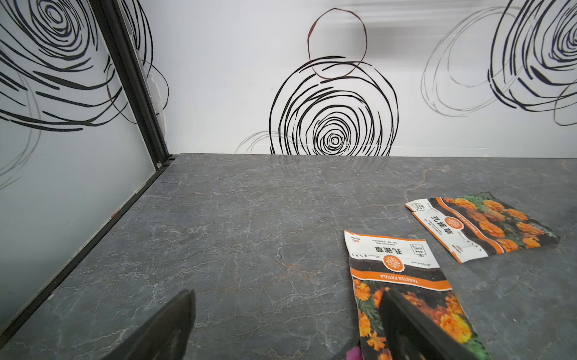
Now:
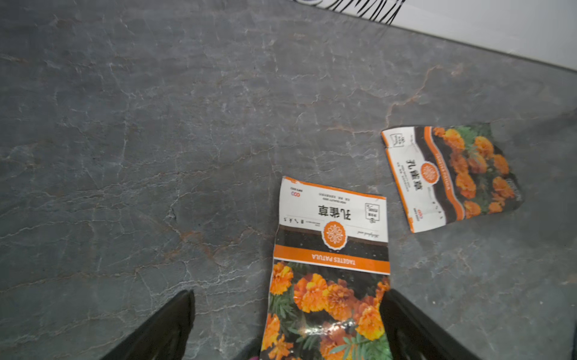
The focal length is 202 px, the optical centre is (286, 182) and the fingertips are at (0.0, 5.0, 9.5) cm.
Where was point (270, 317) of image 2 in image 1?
[360, 314]
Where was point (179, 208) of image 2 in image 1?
[283, 251]
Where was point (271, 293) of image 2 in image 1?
[356, 298]
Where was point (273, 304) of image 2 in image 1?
[360, 306]
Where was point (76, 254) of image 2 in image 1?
[227, 277]
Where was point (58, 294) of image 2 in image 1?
[218, 299]
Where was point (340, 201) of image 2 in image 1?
[390, 244]
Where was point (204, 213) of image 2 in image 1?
[298, 254]
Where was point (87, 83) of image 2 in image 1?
[231, 198]
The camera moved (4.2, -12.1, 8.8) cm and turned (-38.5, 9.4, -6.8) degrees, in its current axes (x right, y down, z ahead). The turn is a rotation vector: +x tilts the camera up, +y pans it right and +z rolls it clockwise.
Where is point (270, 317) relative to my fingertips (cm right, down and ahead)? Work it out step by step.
Match in image 1: (360, 314)
Lens distortion: small
Without the rotation = (360, 314) rotated by (38.5, -9.4, 6.8) degrees = (309, 166)
Shift in y = 166 - 317 = -151 px
Pixels from centre = 166 - 182 = -16 px
Depth = (focal length * move down - pixels from centre * move ahead) / shift = (202 * (-12.1) - (-16) * 8.8) / (-151) = (-2444.2 - (-140.8)) / (-151) = -2303.4 / (-151) = 15.3 cm
Right of the camera ≈ -1.2 cm
Down from the camera ≈ 9.7 cm
From the fingertips = (right, down, depth) - fingertips = (-1.2, 9.7, 15.3) - (0.0, 5.0, 9.5) = (-1.2, 4.7, 5.8) cm
Is that point where the fingertips would close? no
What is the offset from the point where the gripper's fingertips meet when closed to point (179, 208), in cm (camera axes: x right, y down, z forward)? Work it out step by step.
Match in image 1: (283, 251)
Lens distortion: small
Without the rotation = (283, 251) rotated by (38.5, -9.4, 6.8) degrees = (248, 107)
Shift in y = 107 - 208 = -101 px
Pixels from centre = 107 - 182 = -75 px
Depth = (focal length * move down - pixels from centre * move ahead) / shift = (202 * (-12.1) - (-75) * 8.8) / (-101) = (-2444.2 - (-660)) / (-101) = -1784.2 / (-101) = 17.7 cm
Right of the camera = (x - centre x) * depth / focal length = (179 - 286) * 17.7 / 202 = -9.4 cm
Down from the camera = (y - centre y) * depth / focal length = (208 - 182) * 17.7 / 202 = 2.3 cm
From the fingertips = (right, down, depth) - fingertips = (-9.4, 2.3, 17.7) - (0.0, 5.0, 9.5) = (-9.4, -2.7, 8.2) cm
Is that point where the fingertips would close? no
